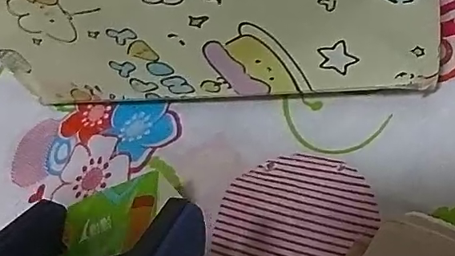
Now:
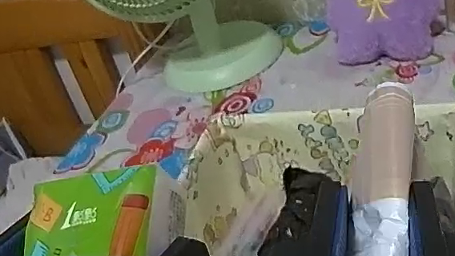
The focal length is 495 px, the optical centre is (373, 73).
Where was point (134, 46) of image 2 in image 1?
out of view
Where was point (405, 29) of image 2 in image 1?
out of view
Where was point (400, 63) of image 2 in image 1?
out of view
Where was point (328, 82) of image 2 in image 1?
out of view
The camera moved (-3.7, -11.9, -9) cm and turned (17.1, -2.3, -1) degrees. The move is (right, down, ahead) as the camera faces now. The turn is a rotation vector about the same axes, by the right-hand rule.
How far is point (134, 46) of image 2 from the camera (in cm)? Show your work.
In image 1: out of view, so can't triangulate
Depth by eye ≈ 75.7 cm
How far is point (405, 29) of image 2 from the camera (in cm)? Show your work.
In image 1: out of view, so can't triangulate
Depth by eye ≈ 58.2 cm
